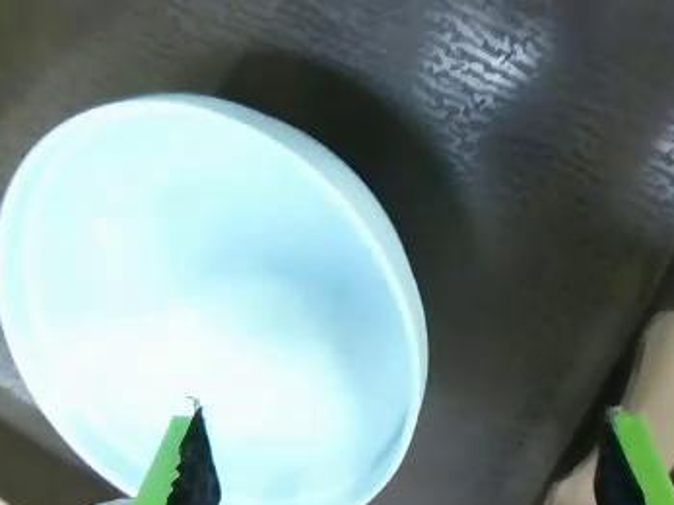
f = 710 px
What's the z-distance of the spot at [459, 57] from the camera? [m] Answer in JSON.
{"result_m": 0.164}
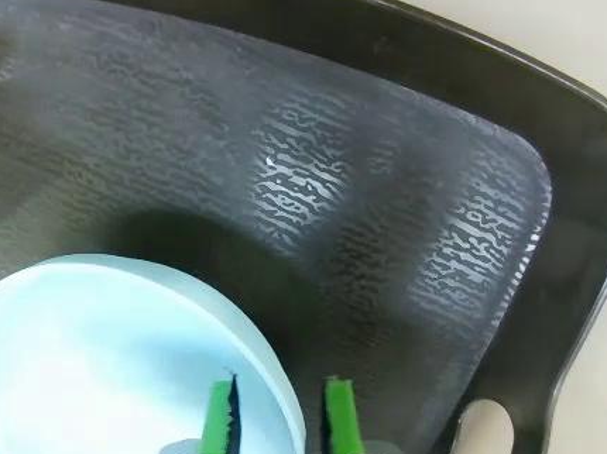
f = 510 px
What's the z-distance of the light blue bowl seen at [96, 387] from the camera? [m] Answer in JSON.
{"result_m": 0.165}
